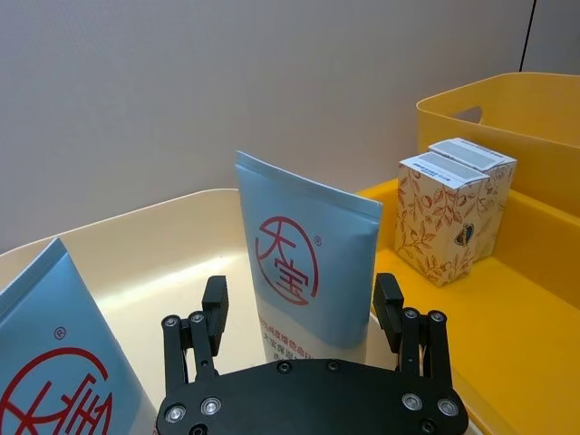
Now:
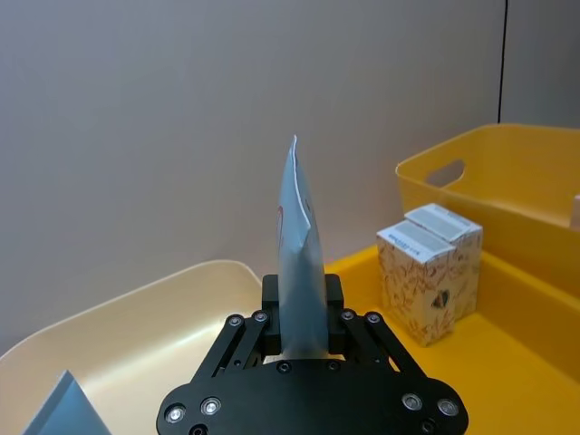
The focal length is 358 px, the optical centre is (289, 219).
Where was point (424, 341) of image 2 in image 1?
[441, 280]
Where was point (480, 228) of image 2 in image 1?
[514, 161]
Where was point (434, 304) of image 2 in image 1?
[457, 240]
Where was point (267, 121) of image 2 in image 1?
[284, 34]
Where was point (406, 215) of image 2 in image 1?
[430, 146]
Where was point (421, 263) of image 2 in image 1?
[453, 189]
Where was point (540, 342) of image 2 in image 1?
[566, 283]
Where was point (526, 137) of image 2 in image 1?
[551, 85]
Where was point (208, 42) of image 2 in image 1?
out of view
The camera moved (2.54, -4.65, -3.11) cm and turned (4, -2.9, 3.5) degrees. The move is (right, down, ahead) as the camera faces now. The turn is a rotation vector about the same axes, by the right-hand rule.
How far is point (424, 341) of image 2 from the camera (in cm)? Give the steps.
In image 1: (441, 280)
Lens distortion: small
Without the rotation = (441, 280) rotated by (-4, 2.9, -3.5) degrees = (470, 297)
Shift in x = 470 - 424 = 46 px
Pixels from centre = 470 - 289 = 181 px
Depth = (focal length × move right - pixels from centre × move ahead) / shift = (358 × 2.54 - 181 × (-3.11)) / 46 = (909.32 - (-562.91)) / 46 = 1472.23 / 46 = 32.0 cm
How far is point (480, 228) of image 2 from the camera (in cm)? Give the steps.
In image 1: (514, 161)
Lens distortion: small
Without the rotation = (514, 161) rotated by (-4, 2.9, -3.5) degrees = (534, 170)
Shift in y = 170 - 228 = -58 px
Pixels from centre = 170 - 219 = -49 px
Depth = (focal length × move down - pixels from centre × move ahead) / shift = (358 × (-4.65) - (-49) × (-3.11)) / (-58) = (-1664.7 - 152.39) / (-58) = -1817.09 / (-58) = 31.3 cm
